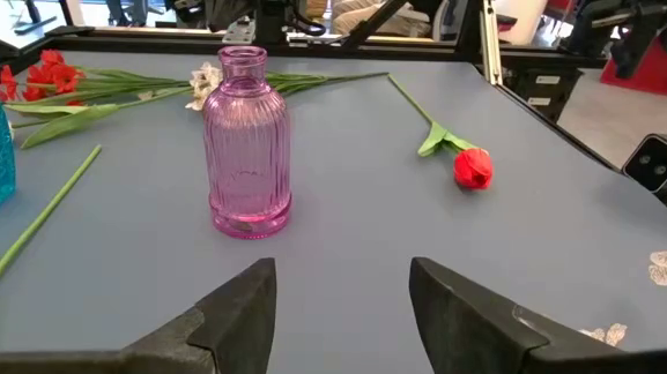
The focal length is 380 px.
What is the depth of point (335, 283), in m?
0.26
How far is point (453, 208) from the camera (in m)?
0.34
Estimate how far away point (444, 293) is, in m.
0.08
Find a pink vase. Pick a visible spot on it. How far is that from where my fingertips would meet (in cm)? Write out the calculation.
Where the fingertips would meet: pixel (343, 276), depth ≈ 11.0 cm
Pink vase: pixel (244, 146), depth ≈ 24.7 cm
Ahead = object depth - fingertip depth = 24.7 - 11.0 = 13.7 cm
Right of the fingertips ≈ -5.3 cm
Down from the fingertips ≈ -6.2 cm
Total distance = √(ahead² + right² + down²) = √(13.7² + (-5.3)² + (-6.2)²) = 15.9 cm
